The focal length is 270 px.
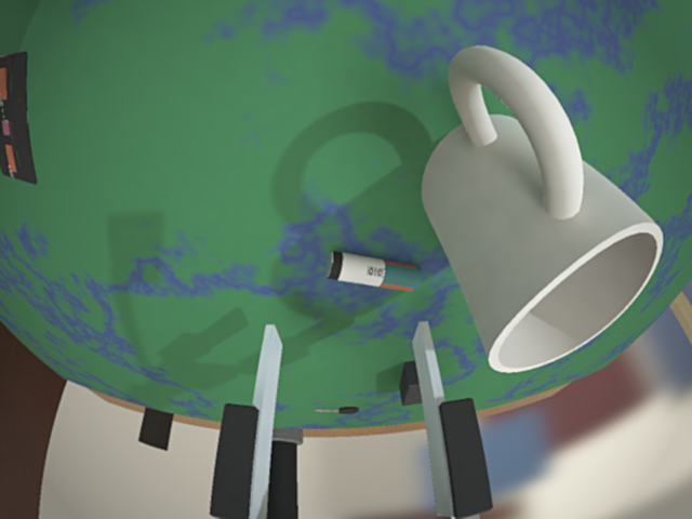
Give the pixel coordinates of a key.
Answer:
(341,410)

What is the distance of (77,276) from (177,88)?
182 mm

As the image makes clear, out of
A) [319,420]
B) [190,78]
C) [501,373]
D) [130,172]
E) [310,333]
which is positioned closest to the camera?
[190,78]

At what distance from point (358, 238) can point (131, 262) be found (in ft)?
0.475

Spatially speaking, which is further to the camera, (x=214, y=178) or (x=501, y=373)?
(x=501, y=373)

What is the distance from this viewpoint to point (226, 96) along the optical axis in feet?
0.277

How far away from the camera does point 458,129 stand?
0.096 meters

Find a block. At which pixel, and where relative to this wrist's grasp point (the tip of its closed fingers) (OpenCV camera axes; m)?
[411, 383], offset (0.058, 0.072, 0.084)

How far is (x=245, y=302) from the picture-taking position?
0.547ft

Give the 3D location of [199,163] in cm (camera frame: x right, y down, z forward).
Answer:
(-6.4, -4.2, 10.2)

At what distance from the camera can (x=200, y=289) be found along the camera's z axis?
157mm

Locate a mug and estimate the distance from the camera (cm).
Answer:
(523, 231), 5.6 cm

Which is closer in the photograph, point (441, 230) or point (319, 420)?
point (441, 230)

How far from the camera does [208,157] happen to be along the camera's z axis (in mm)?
101

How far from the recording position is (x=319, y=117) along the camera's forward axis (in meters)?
0.094

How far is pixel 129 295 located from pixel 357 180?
7.31 inches

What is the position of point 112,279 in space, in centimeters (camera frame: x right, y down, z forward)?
(-17.0, 1.5, 14.7)

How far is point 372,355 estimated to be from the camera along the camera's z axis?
224 mm

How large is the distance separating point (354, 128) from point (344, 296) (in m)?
0.101

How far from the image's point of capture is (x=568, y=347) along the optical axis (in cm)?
8.0

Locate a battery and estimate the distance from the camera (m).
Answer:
[373,271], 0.135 m
